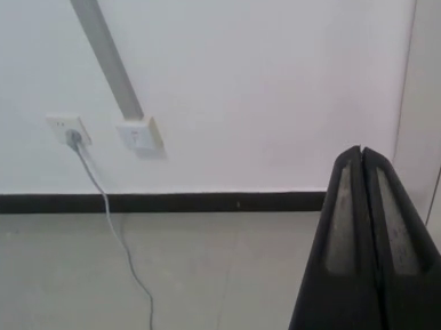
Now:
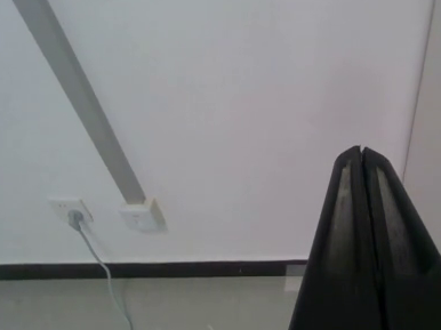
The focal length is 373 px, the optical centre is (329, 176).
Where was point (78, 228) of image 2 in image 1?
[76, 150]
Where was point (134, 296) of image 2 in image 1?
[132, 229]
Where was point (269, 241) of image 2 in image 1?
[267, 169]
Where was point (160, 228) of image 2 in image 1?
[159, 150]
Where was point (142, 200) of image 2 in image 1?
[140, 116]
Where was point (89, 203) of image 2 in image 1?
[87, 123]
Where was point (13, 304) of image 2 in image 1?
[12, 236]
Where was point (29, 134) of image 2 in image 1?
[27, 37]
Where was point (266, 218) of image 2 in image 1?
[265, 141]
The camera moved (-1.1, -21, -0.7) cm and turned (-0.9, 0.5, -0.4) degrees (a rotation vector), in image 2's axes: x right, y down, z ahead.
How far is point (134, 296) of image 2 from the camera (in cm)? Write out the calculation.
In image 1: (132, 229)
Lens distortion: small
Without the rotation = (132, 229) rotated by (0.9, -0.5, 0.4) degrees = (128, 222)
Disparity in y = 222 − 296 = -74 px
Pixels from centre = 222 − 176 = 46 px
Depth = (focal length × move down − pixels from centre × move ahead) ÷ disparity = (373 × (-21) − 46 × (-0.7)) ÷ (-74) = (-7833 − (-32.2)) ÷ (-74) = -7800.8 ÷ (-74) = 105.4 cm
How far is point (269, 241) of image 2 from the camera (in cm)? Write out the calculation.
In image 1: (267, 169)
Lens distortion: small
Without the rotation = (267, 169) rotated by (0.9, -0.5, 0.4) degrees = (264, 163)
Disparity in y = 163 − 241 = -78 px
Pixels from centre = 163 − 176 = -13 px
Depth = (focal length × move down − pixels from centre × move ahead) ÷ disparity = (373 × (-21) − (-13) × (-0.7)) ÷ (-78) = (-7833 − 9.1) ÷ (-78) = -7842.1 ÷ (-78) = 100.5 cm
